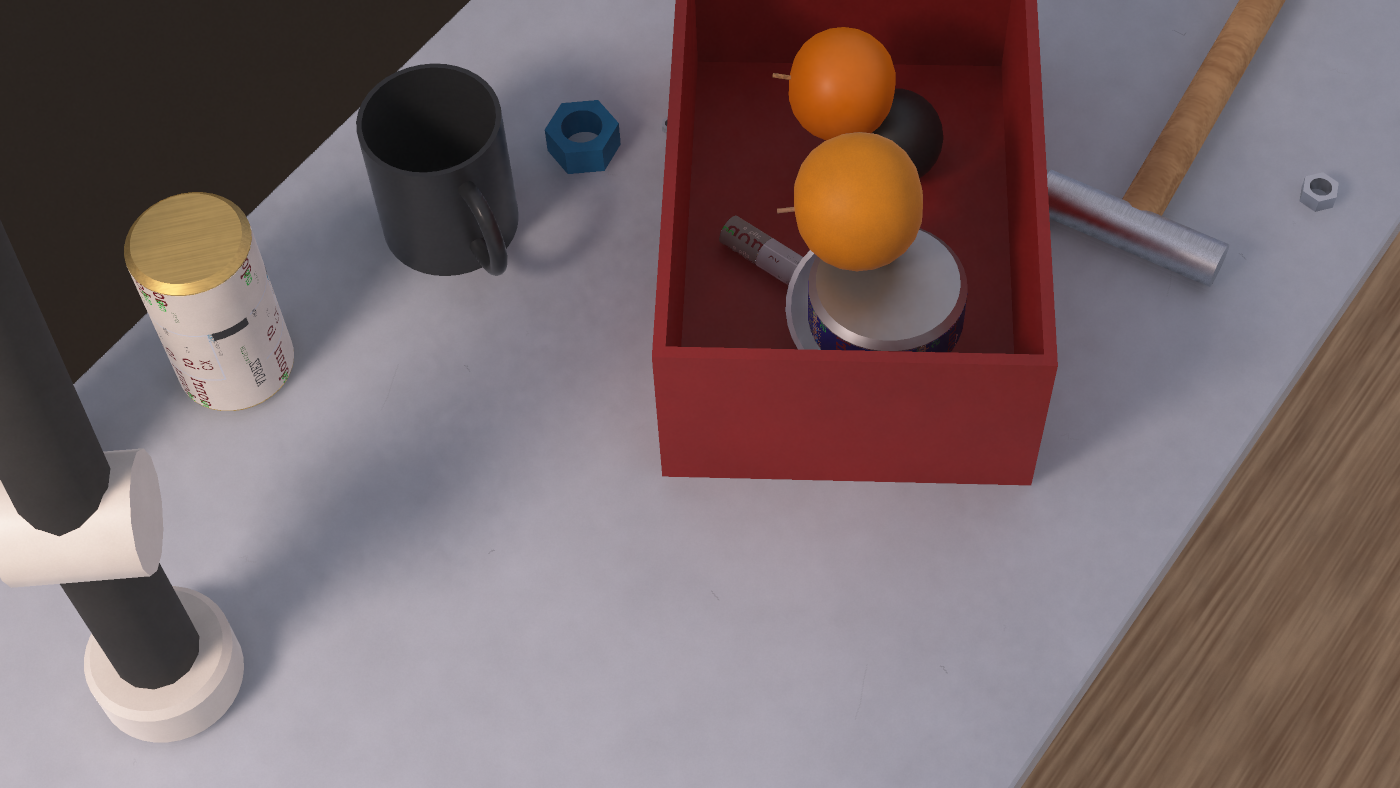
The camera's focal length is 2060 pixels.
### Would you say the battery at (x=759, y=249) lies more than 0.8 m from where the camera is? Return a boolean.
True

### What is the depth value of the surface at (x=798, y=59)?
~1.145 m.

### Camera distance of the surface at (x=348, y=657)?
~1.069 m.

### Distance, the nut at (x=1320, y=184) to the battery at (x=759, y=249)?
~0.334 m.

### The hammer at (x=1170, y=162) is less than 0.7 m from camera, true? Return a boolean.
False

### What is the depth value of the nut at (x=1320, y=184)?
~1.208 m.

